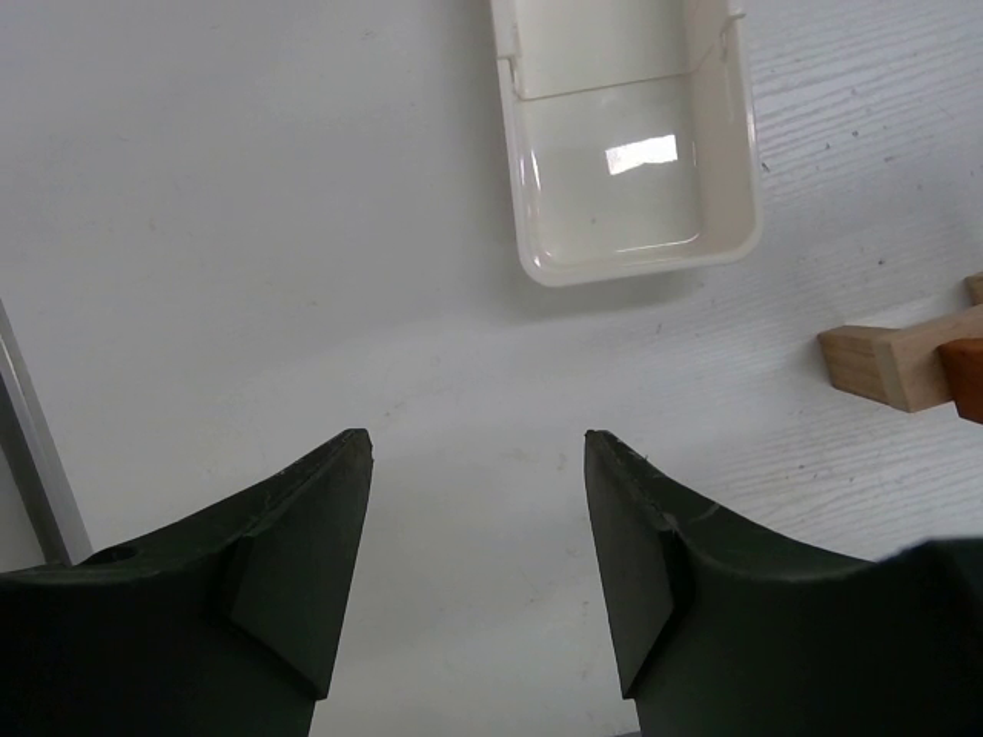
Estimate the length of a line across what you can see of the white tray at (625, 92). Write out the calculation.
True size ≈ 9.6 cm
Edge pixels: (508, 145), (752, 117)
Apparent size = √((752 - 508)² + (145 - 117)²) = 246 px
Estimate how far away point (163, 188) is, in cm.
32.2
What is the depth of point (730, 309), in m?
0.301
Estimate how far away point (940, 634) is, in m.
0.034
